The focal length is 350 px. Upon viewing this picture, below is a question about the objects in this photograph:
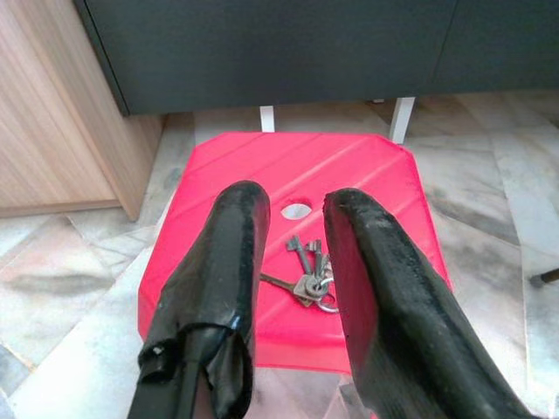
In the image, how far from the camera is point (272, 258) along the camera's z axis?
307mm

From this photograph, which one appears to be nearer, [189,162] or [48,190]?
[189,162]

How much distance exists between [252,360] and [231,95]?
861mm

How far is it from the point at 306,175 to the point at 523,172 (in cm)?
91.1

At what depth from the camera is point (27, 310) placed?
782mm

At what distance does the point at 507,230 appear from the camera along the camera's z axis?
0.857 metres

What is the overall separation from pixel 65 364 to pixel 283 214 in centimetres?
62.9

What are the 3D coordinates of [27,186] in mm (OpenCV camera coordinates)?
(-577, -34, 833)

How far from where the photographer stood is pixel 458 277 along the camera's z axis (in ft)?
2.558

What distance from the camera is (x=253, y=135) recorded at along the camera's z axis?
44.2cm

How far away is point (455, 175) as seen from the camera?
0.991 m

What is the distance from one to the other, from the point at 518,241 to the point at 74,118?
102.9 centimetres

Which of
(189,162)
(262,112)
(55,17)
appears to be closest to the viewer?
(189,162)

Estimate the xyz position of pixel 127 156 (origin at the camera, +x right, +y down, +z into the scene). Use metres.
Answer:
(-0.374, -0.115, 0.912)

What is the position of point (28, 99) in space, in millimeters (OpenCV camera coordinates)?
(-463, -192, 673)

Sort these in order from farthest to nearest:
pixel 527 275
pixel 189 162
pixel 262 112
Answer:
pixel 262 112, pixel 527 275, pixel 189 162

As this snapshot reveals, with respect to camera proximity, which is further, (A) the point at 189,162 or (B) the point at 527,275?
(B) the point at 527,275

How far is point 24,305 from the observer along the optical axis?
2.594 ft

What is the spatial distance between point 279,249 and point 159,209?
725 mm

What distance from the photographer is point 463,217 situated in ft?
2.924

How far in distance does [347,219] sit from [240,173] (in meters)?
0.324

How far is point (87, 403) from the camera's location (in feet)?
2.107
